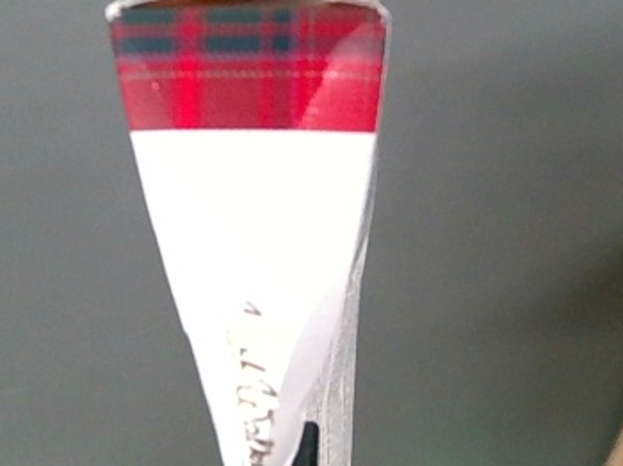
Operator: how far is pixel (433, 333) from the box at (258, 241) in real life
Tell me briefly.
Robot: Somewhere around 52.8 centimetres.
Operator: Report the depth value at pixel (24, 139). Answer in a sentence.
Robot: Its depth is about 58.1 centimetres.
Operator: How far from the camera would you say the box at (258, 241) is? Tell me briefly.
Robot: About 12.1 centimetres from the camera.
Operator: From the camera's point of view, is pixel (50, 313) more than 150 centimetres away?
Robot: no
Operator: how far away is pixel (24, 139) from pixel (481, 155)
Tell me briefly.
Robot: About 38.0 centimetres.
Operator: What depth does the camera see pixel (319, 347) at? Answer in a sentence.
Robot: It's 12.3 centimetres away.
